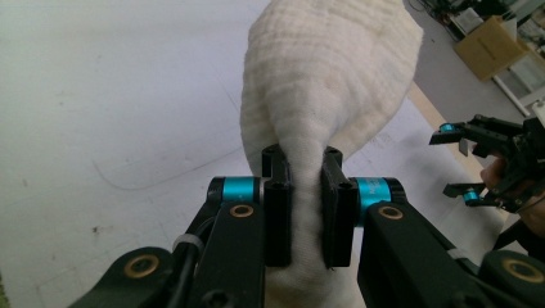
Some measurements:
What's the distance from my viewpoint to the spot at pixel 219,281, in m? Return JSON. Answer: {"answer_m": 0.049}
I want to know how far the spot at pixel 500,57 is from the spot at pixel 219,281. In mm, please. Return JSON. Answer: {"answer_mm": 3258}
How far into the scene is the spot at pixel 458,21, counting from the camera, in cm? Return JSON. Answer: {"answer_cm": 275.4}
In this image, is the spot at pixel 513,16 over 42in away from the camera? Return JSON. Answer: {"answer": true}
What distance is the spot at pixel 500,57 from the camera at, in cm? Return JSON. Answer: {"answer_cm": 244.5}
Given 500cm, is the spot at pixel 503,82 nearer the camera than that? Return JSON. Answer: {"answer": true}
